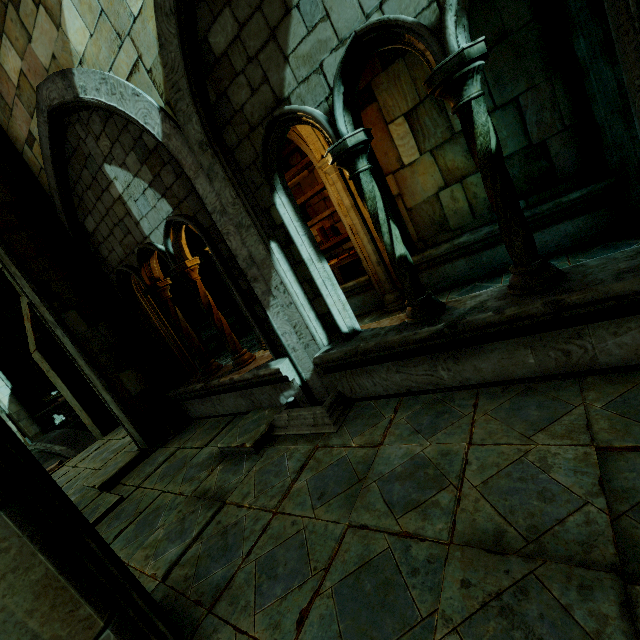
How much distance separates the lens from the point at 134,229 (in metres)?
5.01

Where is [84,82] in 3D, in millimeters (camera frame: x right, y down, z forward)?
(-2919, -2944, 3967)

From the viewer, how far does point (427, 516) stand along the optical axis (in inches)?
84.7

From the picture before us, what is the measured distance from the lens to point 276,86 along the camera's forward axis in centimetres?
298

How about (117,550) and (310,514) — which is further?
(117,550)

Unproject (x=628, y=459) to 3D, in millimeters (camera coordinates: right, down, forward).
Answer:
(1840, 832, 1908)

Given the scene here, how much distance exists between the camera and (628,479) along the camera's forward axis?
5.95 ft

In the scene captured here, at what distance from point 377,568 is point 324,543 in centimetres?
49

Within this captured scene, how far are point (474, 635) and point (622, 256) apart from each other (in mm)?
2683

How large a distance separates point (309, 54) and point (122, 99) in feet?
8.23

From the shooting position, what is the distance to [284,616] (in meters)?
2.04

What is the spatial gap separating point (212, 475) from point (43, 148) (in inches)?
221

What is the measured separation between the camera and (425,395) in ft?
11.2

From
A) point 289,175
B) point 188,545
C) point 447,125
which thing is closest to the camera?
point 188,545

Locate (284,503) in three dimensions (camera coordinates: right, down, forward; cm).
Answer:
(-33, 170, 297)

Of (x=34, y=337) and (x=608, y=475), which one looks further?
(x=34, y=337)

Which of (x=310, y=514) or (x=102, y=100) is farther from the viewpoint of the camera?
(x=102, y=100)

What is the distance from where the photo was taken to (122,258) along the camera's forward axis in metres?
5.54

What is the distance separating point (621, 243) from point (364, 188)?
13.3 feet

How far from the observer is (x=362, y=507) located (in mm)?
2480

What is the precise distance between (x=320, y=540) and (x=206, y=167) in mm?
3840

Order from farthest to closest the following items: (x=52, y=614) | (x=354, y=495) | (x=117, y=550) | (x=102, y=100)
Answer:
(x=102, y=100) → (x=117, y=550) → (x=354, y=495) → (x=52, y=614)

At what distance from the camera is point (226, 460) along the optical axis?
4.27 metres
